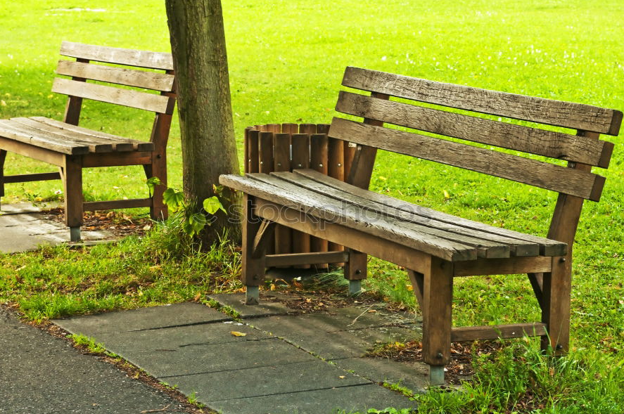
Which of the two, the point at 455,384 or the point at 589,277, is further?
the point at 589,277

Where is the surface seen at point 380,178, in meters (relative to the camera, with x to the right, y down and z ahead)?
(0.68, -0.28, 17.49)

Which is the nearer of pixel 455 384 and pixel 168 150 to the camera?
pixel 455 384

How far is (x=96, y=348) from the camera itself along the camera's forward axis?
28.4 ft

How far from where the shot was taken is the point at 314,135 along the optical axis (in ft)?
35.6

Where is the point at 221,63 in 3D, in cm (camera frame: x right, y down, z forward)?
(-59, -94, 1142)

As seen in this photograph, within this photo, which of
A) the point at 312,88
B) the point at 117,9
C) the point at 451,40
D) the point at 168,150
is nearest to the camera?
the point at 168,150

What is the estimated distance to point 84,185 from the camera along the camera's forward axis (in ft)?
56.7

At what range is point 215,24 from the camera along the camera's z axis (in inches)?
443

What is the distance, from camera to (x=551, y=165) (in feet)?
26.6

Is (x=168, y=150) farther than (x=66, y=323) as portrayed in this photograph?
Yes

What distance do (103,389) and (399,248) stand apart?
4.81ft

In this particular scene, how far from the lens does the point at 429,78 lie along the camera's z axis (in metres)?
28.0

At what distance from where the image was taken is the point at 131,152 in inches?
517

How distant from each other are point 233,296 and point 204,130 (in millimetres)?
1419

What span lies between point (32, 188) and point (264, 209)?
8.08 m

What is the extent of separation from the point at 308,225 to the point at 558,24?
35238mm

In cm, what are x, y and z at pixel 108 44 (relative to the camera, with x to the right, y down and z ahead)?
(-462, -369, 3973)

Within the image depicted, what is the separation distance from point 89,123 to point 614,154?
27.3 ft

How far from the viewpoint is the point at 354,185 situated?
417 inches

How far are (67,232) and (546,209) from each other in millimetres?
3996

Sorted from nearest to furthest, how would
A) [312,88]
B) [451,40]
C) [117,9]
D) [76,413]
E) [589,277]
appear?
[76,413], [589,277], [312,88], [451,40], [117,9]

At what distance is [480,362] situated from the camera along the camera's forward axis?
324 inches
